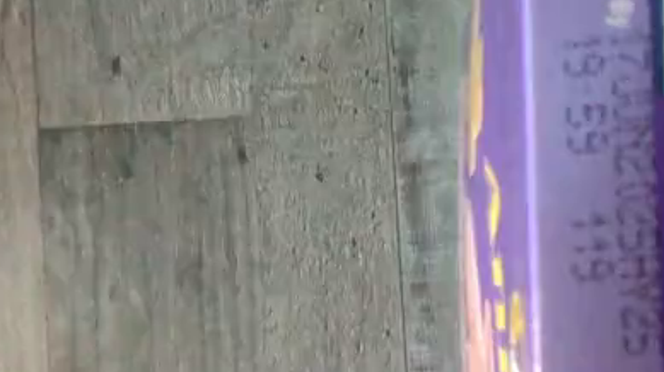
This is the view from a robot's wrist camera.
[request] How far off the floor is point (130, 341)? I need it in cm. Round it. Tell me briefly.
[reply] It's 0 centimeters up.
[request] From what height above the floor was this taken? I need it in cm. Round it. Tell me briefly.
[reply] It's 42 centimeters up.
